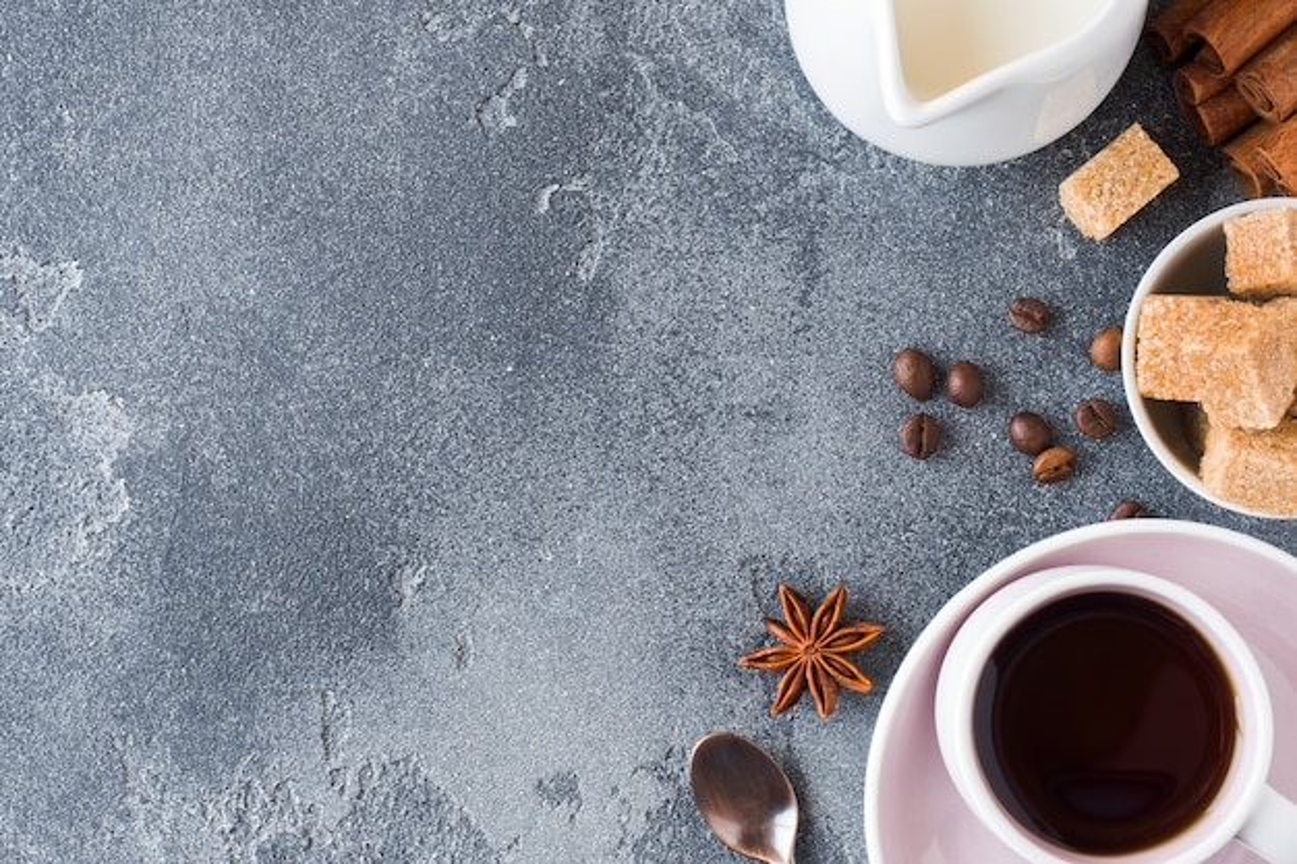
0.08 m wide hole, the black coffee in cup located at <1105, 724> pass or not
yes
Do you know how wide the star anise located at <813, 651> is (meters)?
0.031
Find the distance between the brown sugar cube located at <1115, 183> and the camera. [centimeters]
51.0
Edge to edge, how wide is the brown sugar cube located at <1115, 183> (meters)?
0.015
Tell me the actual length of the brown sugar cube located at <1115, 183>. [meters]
0.025
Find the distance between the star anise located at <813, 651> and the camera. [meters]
0.516
